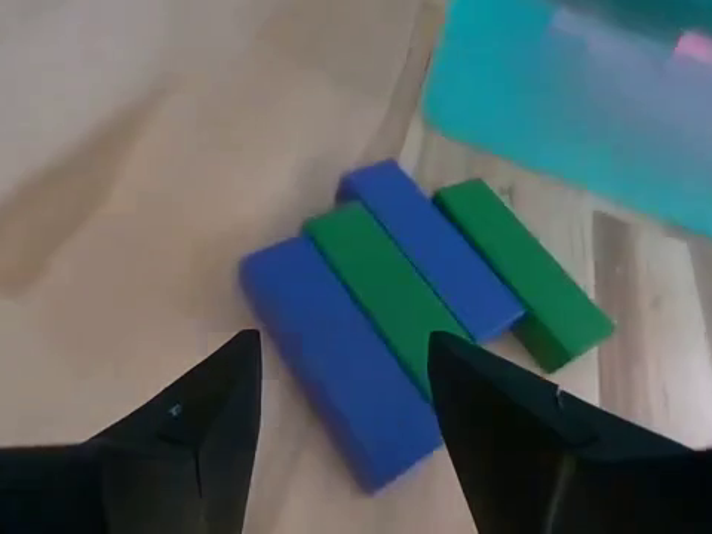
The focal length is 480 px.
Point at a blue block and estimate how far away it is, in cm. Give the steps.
Pixel: (373, 408)
Edge pixels: (273, 247), (408, 467)
Span in pixels = sqrt((408 - 273)^2 + (467 - 247)^2) = 258 px
Real span ≈ 7.4 cm
Distance from the camera = focal length * real span / span in pixels = 480 * 7.4 / 258 = 13.8 cm
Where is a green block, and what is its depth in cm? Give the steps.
Pixel: (564, 325)
Edge pixels: (444, 188), (583, 352)
Span in pixels = sqrt((583 - 444)^2 + (352 - 188)^2) = 215 px
Real span ≈ 7.3 cm
Distance from the camera = focal length * real span / span in pixels = 480 * 7.3 / 215 = 16.3 cm
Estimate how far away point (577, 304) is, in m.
0.161
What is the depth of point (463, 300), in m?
0.154
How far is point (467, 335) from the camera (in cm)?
14.8
